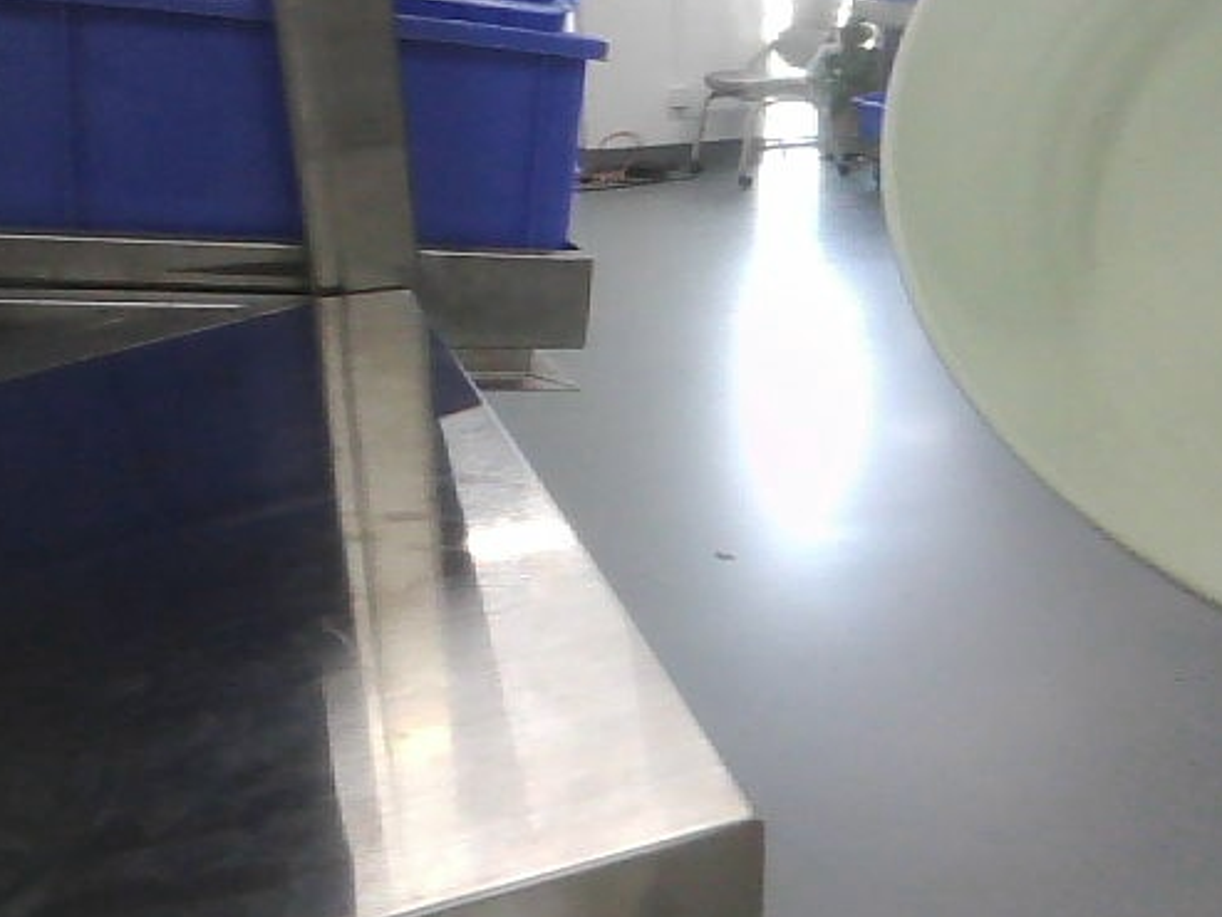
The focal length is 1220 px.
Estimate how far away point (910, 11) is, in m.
0.244
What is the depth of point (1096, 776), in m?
1.525
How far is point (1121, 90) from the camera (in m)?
0.254
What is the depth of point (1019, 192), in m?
0.246
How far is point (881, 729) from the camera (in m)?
1.633
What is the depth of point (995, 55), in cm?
25.8
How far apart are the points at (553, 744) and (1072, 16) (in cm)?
21.8
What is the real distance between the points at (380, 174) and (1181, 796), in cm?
122.3
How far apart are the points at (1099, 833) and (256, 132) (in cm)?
118.8
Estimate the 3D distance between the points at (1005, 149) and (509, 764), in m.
0.194
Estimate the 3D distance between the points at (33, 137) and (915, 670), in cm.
135.2
